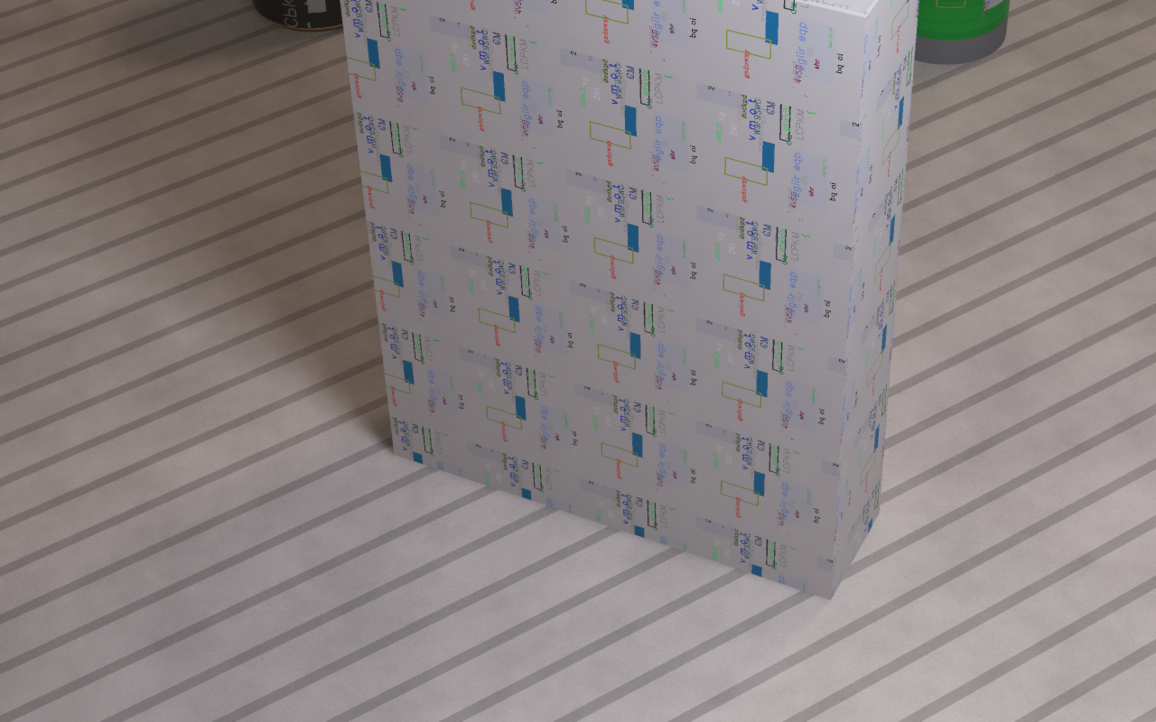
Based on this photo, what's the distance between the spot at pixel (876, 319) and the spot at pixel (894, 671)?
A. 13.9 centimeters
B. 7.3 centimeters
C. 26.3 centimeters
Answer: A.
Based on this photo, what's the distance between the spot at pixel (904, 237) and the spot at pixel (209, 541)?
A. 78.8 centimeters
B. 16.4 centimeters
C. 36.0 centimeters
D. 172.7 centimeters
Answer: C.
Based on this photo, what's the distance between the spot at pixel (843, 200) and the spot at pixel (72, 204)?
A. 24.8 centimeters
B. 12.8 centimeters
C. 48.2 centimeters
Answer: C.
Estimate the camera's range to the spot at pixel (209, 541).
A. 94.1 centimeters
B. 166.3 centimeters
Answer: A.
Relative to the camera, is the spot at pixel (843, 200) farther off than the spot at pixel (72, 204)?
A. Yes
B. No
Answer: B.
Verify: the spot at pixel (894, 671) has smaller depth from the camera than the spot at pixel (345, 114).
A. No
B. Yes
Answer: B.
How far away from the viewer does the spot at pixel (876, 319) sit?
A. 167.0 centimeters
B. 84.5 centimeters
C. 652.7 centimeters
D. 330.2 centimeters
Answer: B.
